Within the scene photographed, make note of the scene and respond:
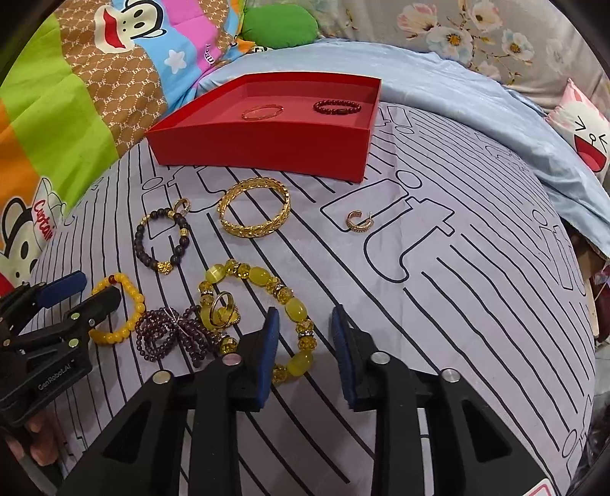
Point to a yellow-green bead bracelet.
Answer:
[296, 309]

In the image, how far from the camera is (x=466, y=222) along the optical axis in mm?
164

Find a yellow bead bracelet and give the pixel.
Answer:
[130,301]

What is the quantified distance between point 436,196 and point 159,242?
240mm

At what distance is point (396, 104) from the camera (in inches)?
12.57

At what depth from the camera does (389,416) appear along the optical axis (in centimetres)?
5.0

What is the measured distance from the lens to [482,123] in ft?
0.906

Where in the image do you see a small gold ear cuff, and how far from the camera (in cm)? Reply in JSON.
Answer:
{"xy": [358, 221], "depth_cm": 16.7}

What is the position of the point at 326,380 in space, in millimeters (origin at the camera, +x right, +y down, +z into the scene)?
(11, 63, 109)

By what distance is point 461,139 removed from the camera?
256 mm

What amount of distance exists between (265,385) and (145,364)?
0.323 ft

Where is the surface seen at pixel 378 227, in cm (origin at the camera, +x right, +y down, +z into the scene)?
(5.2, -2.1, 16.3)

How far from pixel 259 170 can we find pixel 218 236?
80 millimetres

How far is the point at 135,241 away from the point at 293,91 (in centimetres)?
34.5

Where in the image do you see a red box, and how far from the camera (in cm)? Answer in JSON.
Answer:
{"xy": [267, 149], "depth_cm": 18.6}

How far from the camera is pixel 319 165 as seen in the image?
0.612 feet

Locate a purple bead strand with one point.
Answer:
[172, 338]

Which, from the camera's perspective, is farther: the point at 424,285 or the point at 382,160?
the point at 382,160

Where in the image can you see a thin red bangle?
(262, 111)

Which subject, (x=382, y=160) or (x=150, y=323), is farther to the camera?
(x=382, y=160)

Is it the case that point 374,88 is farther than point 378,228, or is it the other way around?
point 374,88

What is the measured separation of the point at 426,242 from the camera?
0.506 ft

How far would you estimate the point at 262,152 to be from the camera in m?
0.191
